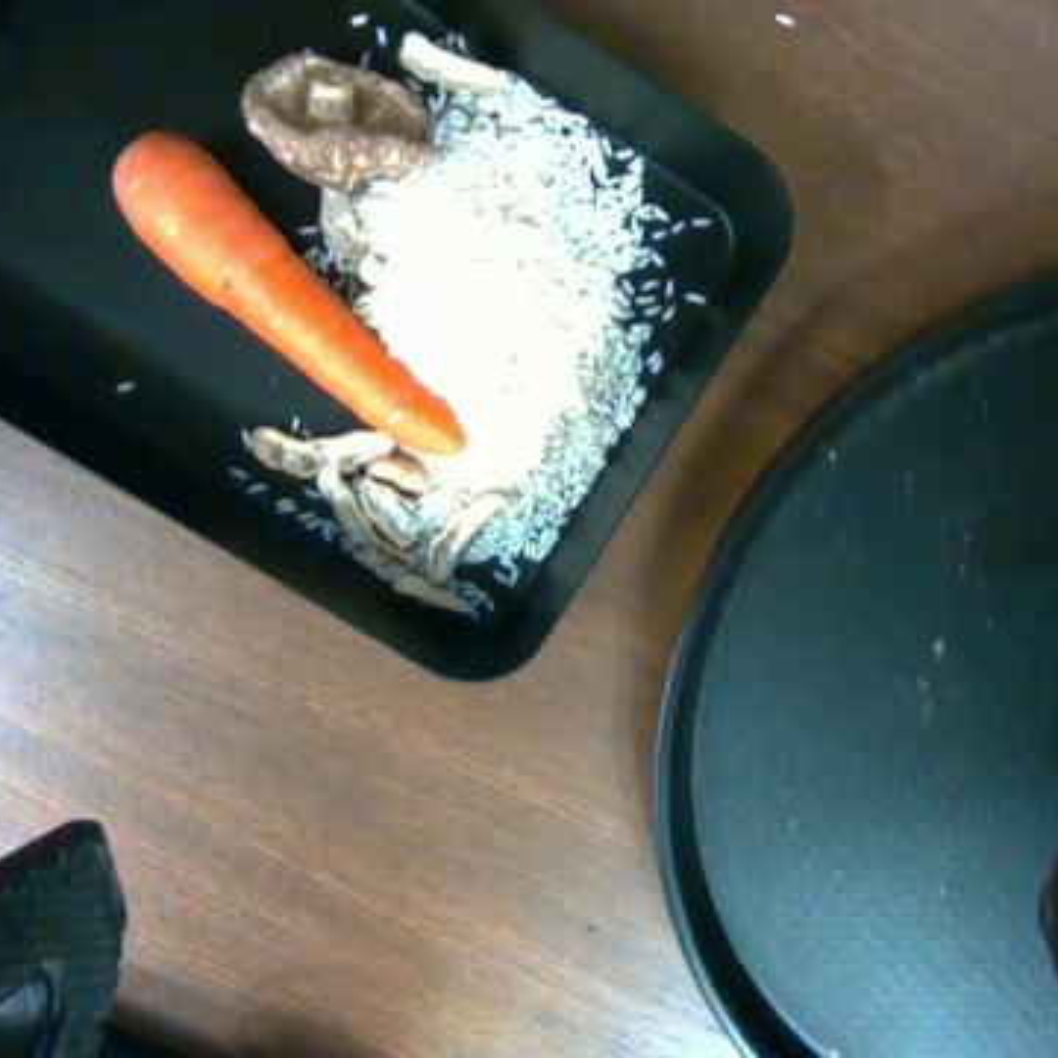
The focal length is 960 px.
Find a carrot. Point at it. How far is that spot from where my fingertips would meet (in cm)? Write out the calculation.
Where the fingertips would meet: at (581, 869), depth ≈ 9.5 cm
Carrot: at (192, 216), depth ≈ 28.4 cm
Ahead = object depth - fingertip depth = 28.4 - 9.5 = 18.9 cm
Right of the fingertips ≈ -11.8 cm
Down from the fingertips ≈ -12.8 cm
Total distance = √(ahead² + right² + down²) = √(18.9² + (-11.8)² + (-12.8)²) = 25.7 cm
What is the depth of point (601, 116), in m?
0.310
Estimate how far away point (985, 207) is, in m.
0.328
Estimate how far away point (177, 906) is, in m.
0.348
